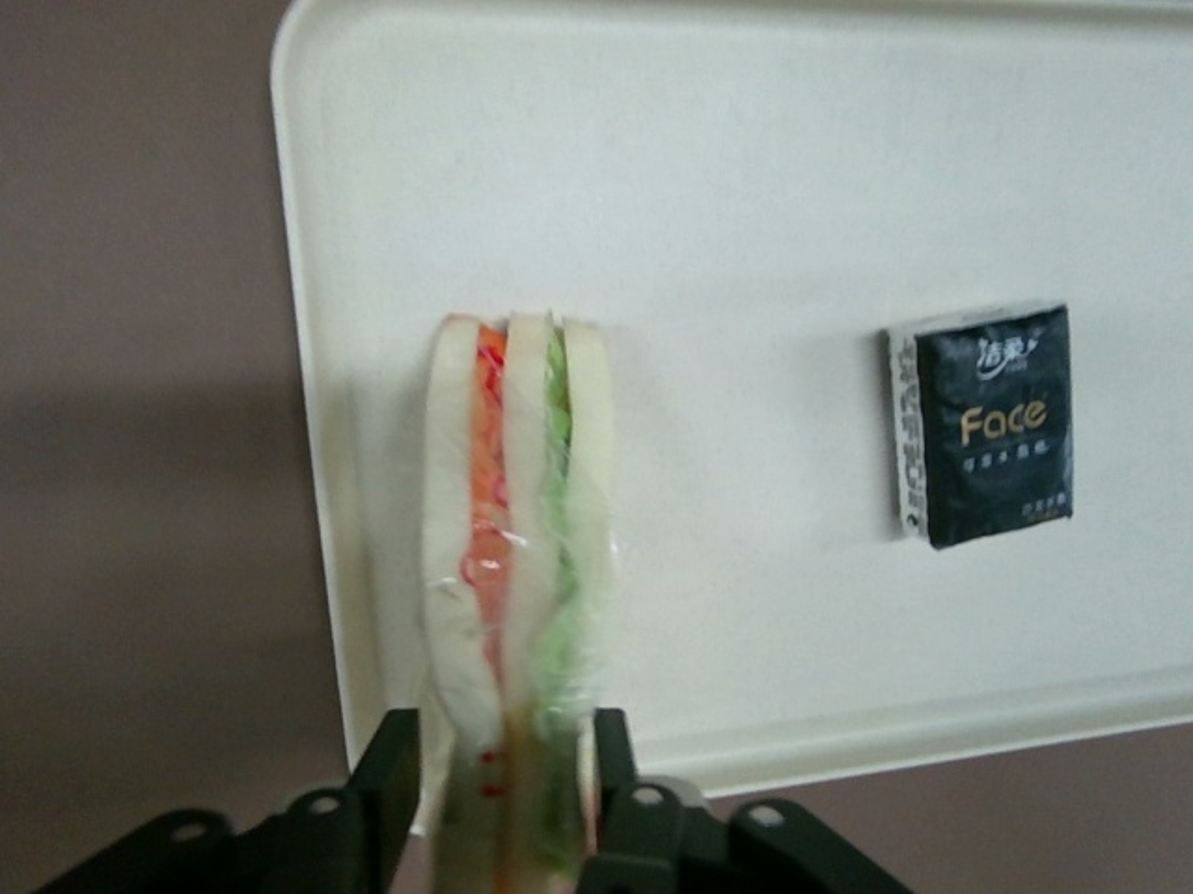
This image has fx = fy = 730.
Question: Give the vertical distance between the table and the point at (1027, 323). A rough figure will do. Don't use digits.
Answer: Twenty millimetres.

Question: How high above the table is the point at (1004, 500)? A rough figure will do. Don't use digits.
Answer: Twenty millimetres.

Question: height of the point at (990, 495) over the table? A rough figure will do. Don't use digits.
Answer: Twenty millimetres.

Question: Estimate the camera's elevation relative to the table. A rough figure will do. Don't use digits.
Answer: Two hundred twenty-nine millimetres.

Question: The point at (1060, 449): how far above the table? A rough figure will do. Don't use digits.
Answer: Twenty millimetres.

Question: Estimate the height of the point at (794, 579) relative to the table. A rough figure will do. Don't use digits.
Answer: Zero millimetres.

